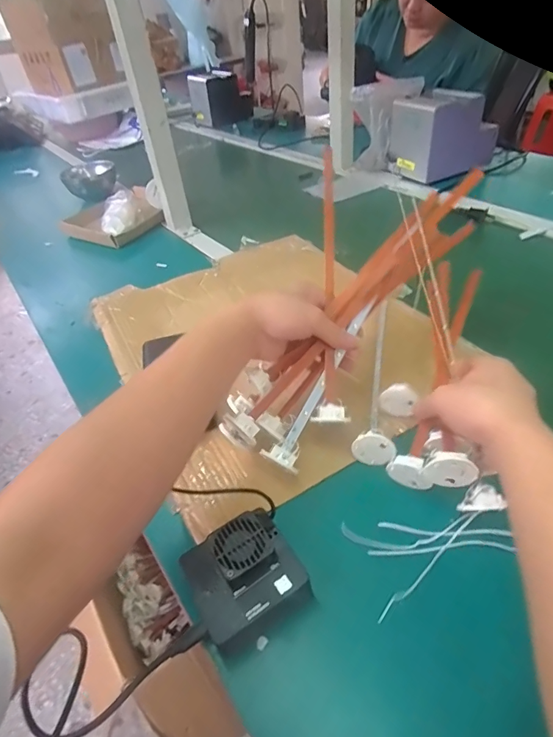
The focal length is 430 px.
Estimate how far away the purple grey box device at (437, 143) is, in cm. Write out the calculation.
Edge pixels: (389, 137), (497, 137)
True size ≈ 22.6 cm
Size in the image = 497 − 389 = 108 px
Distance from the camera = focal length × true size / size in the image = 430 × 22.6 / 108 = 90.0 cm
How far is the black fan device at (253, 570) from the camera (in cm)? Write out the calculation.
Edge pixels: (200, 623), (300, 561)
True size ≈ 8.7 cm
Size in the image = √((300 − 200)² + (623 − 561)²) = 118 px
Distance from the camera = focal length × true size / size in the image = 430 × 8.7 / 118 = 31.7 cm
